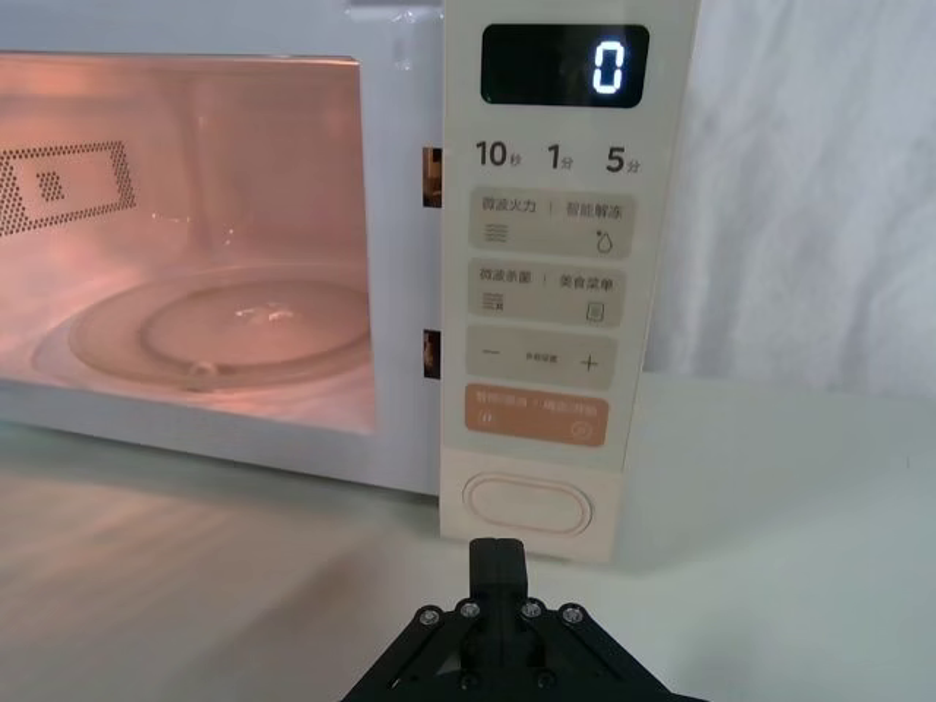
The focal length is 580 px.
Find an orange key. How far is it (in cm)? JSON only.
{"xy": [537, 410], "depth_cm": 23.5}
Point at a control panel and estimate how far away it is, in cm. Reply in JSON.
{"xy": [557, 294], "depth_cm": 21.4}
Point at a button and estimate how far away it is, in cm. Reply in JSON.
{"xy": [530, 506], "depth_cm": 25.7}
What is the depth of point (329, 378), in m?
0.345
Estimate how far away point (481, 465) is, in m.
0.253
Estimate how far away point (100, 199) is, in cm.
46.0
